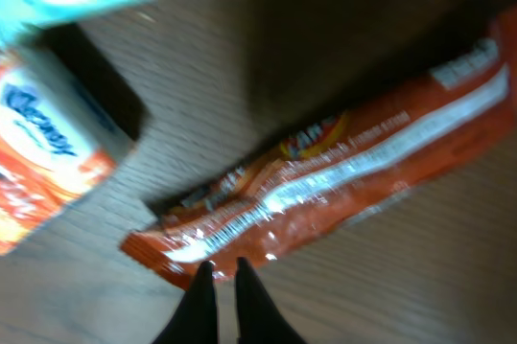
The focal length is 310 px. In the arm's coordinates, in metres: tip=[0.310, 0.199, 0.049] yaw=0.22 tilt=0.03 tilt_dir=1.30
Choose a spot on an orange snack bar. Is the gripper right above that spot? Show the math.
Orange snack bar: at (11, 157)
Going straight down, the gripper lands at: (215, 211)
Gap right in the picture ≈ -0.072 m
Gap up in the picture ≈ 0.030 m
Picture right, in the arm's axes = (cos(yaw), sin(yaw)) = (cos(0.22), sin(0.22)) = (0.976, 0.218)
Picture up, in the arm's axes = (-sin(yaw), cos(yaw)) = (-0.218, 0.976)
Move = gap right × picture right + gap up × picture up = -0.072 × (0.976, 0.218) + 0.030 × (-0.218, 0.976) = (-0.077, 0.014) m
Goal = tip + move = (0.310, 0.199) + (-0.077, 0.014) = (0.233, 0.213) m
Distance to move = √((-0.077)² + 0.014²) = 0.078 m
Lined up (within 0.02 m)? 0.078 ≥ 0.02, so no
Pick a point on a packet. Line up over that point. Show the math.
Packet: at (378, 149)
Going straight down, the gripper lands at: (215, 211)
Gap right in the picture ≈ 0.061 m
Gap up in the picture ≈ 0.031 m
Picture right, in the arm's axes = (cos(yaw), sin(yaw)) = (cos(0.22), sin(0.22)) = (0.976, 0.218)
Picture up, in the arm's axes = (-sin(yaw), cos(yaw)) = (-0.218, 0.976)
Move = gap right × picture right + gap up × picture up = 0.061 × (0.976, 0.218) + 0.031 × (-0.218, 0.976) = (0.053, 0.044) m
Goal = tip + move = (0.310, 0.199) + (0.053, 0.044) = (0.363, 0.243) m
Distance to move = √(0.053² + 0.044²) = 0.069 m
Lined up to begin with (within 0.02 m)? 0.069 ≥ 0.02, so no
